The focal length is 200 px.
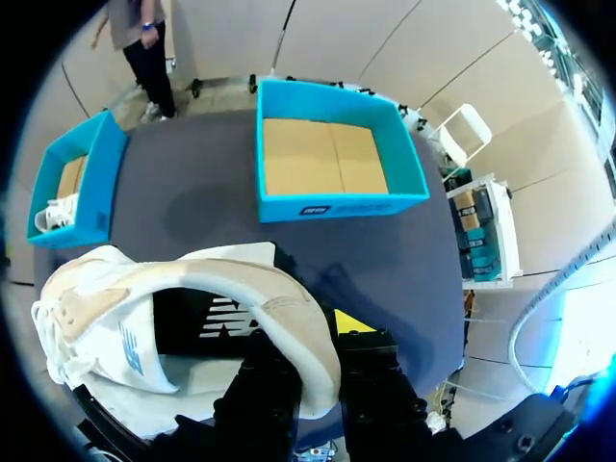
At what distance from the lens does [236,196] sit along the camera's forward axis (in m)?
0.42

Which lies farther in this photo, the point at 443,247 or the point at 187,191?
the point at 443,247

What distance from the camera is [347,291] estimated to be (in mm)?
464

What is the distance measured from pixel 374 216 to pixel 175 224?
492mm

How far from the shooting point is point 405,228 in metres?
0.56

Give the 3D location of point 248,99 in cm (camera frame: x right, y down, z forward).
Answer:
(-59.8, -113.2, 131.5)

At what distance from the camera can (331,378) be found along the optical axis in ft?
0.21

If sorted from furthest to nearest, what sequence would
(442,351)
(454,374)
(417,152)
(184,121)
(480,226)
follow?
(454,374), (480,226), (417,152), (442,351), (184,121)

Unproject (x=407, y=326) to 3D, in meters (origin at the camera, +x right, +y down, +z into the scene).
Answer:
(0.248, 0.259, 0.505)

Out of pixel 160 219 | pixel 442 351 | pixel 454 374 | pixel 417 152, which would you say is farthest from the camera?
pixel 454 374

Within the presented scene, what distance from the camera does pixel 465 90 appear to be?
1289 mm

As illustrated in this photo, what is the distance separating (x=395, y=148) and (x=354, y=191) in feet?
0.57

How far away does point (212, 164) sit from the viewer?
408 millimetres

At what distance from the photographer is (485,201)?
1095 millimetres

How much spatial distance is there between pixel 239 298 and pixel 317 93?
503mm

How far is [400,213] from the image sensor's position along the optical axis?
564 millimetres

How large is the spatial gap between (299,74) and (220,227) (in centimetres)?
172.3

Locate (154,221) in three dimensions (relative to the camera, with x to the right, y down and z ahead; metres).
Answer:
(-0.374, -0.034, 0.340)

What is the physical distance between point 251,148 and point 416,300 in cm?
61.3

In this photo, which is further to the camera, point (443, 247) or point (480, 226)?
point (480, 226)

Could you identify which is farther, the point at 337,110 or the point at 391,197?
the point at 337,110

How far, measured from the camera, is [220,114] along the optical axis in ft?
1.43

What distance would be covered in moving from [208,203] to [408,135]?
0.52 m
